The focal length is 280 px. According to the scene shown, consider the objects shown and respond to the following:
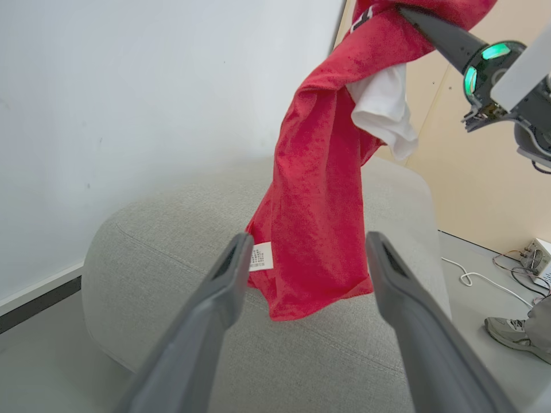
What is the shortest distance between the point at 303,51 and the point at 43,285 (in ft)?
4.001

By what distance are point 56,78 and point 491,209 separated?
66.79 inches

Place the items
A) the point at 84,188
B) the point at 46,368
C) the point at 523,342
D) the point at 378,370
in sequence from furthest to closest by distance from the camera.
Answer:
the point at 523,342 → the point at 84,188 → the point at 46,368 → the point at 378,370

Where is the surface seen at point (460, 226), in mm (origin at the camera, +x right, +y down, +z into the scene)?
(993, 108, 1402)

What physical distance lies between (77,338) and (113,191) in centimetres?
32.3

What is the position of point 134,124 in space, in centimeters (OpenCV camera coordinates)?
(-31.8, -18.5, 66.9)

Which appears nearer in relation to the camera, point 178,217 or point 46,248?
point 178,217

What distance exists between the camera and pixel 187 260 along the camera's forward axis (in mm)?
378

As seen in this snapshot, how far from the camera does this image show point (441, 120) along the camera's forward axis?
4.316 ft

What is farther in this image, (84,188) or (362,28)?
(84,188)

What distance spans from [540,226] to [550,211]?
88mm

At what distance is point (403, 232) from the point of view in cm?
50.9

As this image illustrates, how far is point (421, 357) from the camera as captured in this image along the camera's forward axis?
0.058m

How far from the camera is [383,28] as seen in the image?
224 mm

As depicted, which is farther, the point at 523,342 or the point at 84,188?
the point at 523,342

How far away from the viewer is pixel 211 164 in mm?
978

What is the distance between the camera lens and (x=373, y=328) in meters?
0.318

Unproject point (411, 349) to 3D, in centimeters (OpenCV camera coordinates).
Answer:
(3.2, 3.4, 6.2)

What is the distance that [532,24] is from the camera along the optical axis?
41.52 inches

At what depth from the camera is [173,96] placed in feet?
2.401

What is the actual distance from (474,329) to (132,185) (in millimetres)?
1111

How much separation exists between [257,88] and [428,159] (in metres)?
0.938

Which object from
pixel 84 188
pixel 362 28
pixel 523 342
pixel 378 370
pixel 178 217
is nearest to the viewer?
pixel 362 28
